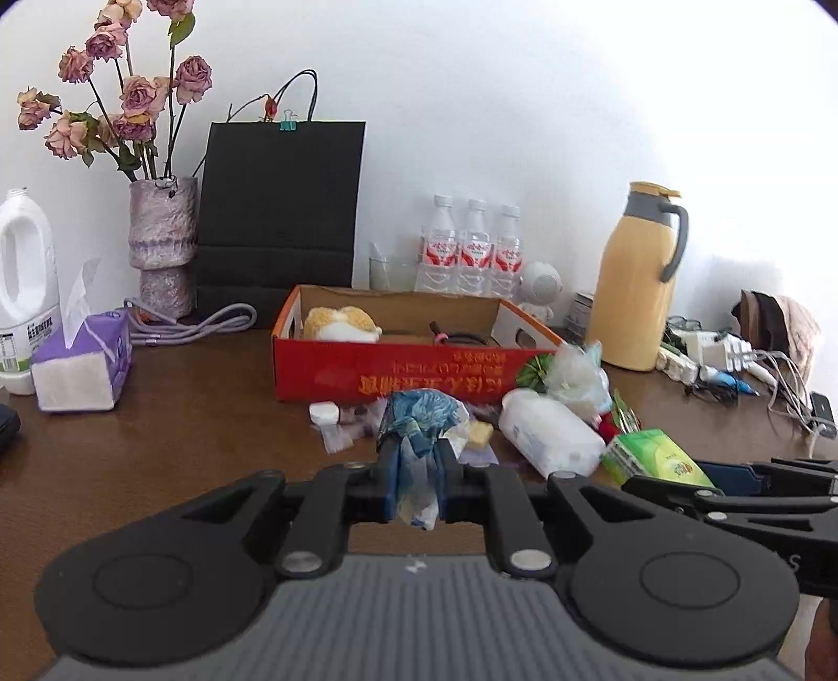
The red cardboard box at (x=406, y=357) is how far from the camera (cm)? 38.8cm
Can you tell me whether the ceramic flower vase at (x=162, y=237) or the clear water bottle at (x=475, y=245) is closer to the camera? the ceramic flower vase
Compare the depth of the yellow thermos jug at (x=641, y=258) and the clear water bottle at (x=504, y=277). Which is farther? the clear water bottle
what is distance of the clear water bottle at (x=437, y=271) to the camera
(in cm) 65.5cm
